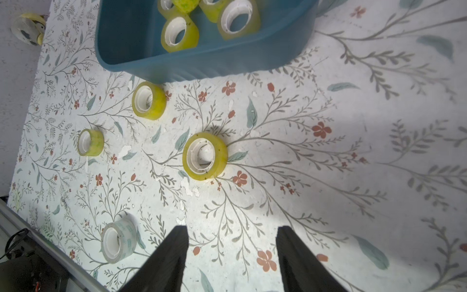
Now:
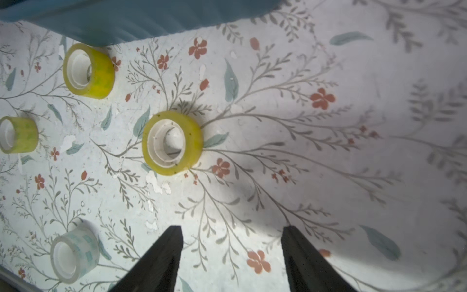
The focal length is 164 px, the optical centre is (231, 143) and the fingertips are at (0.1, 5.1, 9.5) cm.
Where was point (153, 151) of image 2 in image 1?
[190, 161]
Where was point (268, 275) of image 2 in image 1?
[274, 274]
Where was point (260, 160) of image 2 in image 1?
[271, 175]
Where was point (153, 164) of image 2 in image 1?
[189, 171]
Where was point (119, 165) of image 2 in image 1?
[161, 171]
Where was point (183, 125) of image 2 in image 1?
[214, 143]
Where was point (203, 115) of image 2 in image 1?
[229, 137]
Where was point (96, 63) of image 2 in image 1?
[156, 95]
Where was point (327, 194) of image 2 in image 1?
[325, 206]
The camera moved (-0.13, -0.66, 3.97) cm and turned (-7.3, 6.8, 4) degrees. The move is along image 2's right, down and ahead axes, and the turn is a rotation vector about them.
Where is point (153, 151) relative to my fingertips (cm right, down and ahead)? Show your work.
In image 1: (190, 161)
Lens distortion: small
Corrected for the turn = (190, 161) rotated by (7.3, -6.8, -4) degrees = (170, 144)
Shift in x = 170 - 153 = 17 px
Pixels from centre = 170 - 231 = -61 px
Depth = (focal length * move right - pixels from centre * move ahead) / shift = (164 * (-0.13) - (-61) * 3.97) / 17 = (-21.32 - (-242.17)) / 17 = 220.85 / 17 = 13.0 cm
Right of the camera = (x - centre x) * depth / focal length = (153 - 231) * 13.0 / 164 = -6.2 cm
Down from the camera = (y - centre y) * depth / focal length = (151 - 143) * 13.0 / 164 = 0.6 cm
From the fingertips = (right, down, depth) - fingertips = (-6.2, 0.6, 13.0) - (0.1, 5.1, 9.5) = (-6.3, -4.5, 3.5) cm
Between the fingers? no
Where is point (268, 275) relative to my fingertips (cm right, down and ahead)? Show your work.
In image 1: (274, 274)
Lens distortion: small
Corrected for the turn = (274, 274) rotated by (7.3, -6.8, -4) degrees = (258, 238)
Shift in y = 238 - 275 = -37 px
Pixels from centre = 238 - 143 = 95 px
Depth = (focal length * move down - pixels from centre * move ahead) / shift = (164 * (-0.66) - 95 * 3.97) / (-37) = (-108.24 - 377.15) / (-37) = -485.39 / (-37) = 13.1 cm
Right of the camera ≈ 3.0 cm
Down from the camera ≈ 9.9 cm
From the fingertips = (right, down, depth) - fingertips = (3.0, 9.9, 13.1) - (0.1, 5.1, 9.5) = (2.9, 4.8, 3.6) cm
Between the fingers? no
